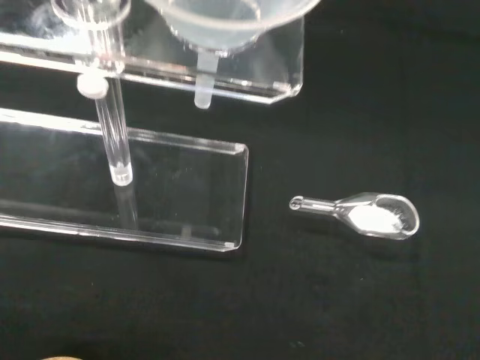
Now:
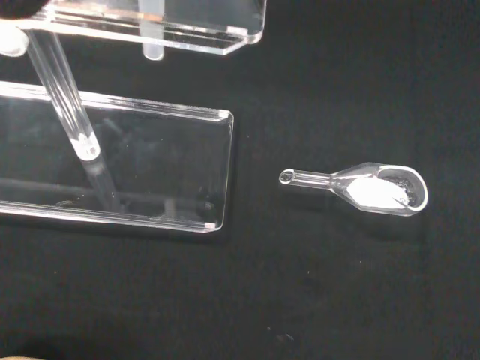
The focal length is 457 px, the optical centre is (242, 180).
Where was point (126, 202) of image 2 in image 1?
[154, 223]
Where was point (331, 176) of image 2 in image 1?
[335, 203]
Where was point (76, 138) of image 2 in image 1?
[115, 166]
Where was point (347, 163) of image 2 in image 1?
[348, 192]
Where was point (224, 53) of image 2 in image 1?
[269, 102]
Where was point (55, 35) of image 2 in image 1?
[119, 81]
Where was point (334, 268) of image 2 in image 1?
[339, 284]
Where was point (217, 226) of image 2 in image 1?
[235, 246]
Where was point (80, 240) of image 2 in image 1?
[114, 256]
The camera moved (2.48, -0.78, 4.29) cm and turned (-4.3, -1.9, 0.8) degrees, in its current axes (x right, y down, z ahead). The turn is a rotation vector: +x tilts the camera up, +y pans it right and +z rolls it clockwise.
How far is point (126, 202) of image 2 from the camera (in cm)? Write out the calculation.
Match in image 1: (154, 223)
Lens distortion: small
Corrected for the turn = (154, 223) rotated by (4.3, 1.9, -0.8) degrees = (170, 190)
Disparity in x = 170 - 126 = 44 px
Pixels from centre = 170 - 242 = -72 px
Depth = (focal length * move right - pixels from centre * move ahead) / disparity = (457 * 2.48 - (-72) * 4.29) / 44 = (1133.36 - (-308.88)) / 44 = 1442.24 / 44 = 32.8 cm
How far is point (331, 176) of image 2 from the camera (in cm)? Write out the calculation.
Match in image 1: (335, 203)
Lens distortion: small
Corrected for the turn = (335, 203) rotated by (4.3, 1.9, -0.8) degrees = (351, 167)
Disparity in x = 351 - 331 = 20 px
Pixels from centre = 351 - 242 = 109 px
Depth = (focal length * move right - pixels from centre * move ahead) / disparity = (457 * 2.48 - 109 * 4.29) / 20 = (1133.36 - 467.61) / 20 = 665.75 / 20 = 33.3 cm
